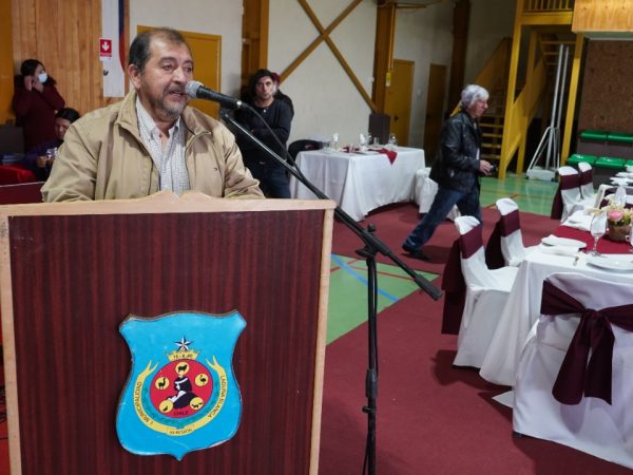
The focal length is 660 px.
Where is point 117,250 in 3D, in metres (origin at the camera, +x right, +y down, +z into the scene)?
(-0.39, 0.03, 1.30)

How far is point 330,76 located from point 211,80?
294 cm

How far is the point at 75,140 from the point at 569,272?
2.33 m

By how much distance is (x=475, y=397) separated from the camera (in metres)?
3.46

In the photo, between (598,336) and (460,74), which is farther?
(460,74)

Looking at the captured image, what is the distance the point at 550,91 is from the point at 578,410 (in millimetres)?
12426

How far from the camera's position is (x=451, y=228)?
7667 millimetres

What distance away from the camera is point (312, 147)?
8493 millimetres

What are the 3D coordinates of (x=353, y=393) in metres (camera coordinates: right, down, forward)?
(0.19, 0.80, 3.41)

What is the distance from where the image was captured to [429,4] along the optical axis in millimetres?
13014

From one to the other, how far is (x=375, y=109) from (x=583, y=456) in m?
10.4

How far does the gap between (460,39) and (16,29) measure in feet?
35.9

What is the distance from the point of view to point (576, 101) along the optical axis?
46.1 feet

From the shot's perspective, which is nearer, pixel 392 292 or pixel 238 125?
pixel 238 125

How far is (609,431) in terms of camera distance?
2.95m

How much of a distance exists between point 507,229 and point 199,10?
590 cm

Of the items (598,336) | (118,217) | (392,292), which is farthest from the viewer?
(392,292)

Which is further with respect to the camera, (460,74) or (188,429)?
(460,74)

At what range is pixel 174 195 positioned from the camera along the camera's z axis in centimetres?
133

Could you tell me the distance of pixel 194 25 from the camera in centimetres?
865

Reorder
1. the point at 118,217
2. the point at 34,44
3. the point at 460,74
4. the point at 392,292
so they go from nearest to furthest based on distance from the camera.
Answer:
1. the point at 118,217
2. the point at 392,292
3. the point at 34,44
4. the point at 460,74

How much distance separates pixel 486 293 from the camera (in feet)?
11.9

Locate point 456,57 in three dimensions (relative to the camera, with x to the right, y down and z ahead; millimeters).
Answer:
(3219, -4145, 15273)
